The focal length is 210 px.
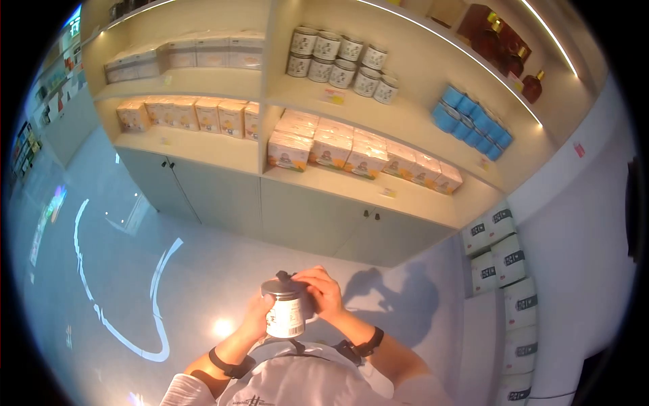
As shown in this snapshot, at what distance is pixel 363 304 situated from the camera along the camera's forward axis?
1.485 m

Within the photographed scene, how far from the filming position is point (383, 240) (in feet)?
7.743

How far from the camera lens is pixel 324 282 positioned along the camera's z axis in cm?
38.3

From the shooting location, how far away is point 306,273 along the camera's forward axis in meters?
0.393

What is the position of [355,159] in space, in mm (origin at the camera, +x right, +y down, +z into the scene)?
(132, -225, 888)

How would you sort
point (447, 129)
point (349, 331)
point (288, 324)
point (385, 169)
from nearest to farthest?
point (288, 324) < point (349, 331) < point (447, 129) < point (385, 169)

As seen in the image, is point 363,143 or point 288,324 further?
point 363,143

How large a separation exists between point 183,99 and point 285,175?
0.645 m

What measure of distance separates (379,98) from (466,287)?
203.1cm

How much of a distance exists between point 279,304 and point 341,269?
4.716 feet

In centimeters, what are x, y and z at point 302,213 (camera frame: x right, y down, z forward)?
(-25.9, 3.7, 239.4)

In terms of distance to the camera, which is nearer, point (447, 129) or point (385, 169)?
point (447, 129)

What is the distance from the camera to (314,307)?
0.363 meters

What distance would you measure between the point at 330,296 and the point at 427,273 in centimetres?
189.3

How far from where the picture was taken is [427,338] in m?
1.416

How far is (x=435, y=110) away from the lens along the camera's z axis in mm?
755

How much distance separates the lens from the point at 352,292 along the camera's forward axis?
5.153ft

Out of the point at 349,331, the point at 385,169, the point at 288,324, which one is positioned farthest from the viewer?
the point at 385,169

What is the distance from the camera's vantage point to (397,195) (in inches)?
38.20

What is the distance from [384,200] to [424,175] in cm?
28.4

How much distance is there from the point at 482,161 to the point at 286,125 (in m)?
0.892

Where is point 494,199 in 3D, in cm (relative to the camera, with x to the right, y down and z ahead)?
(98.6, -6.2, 91.0)
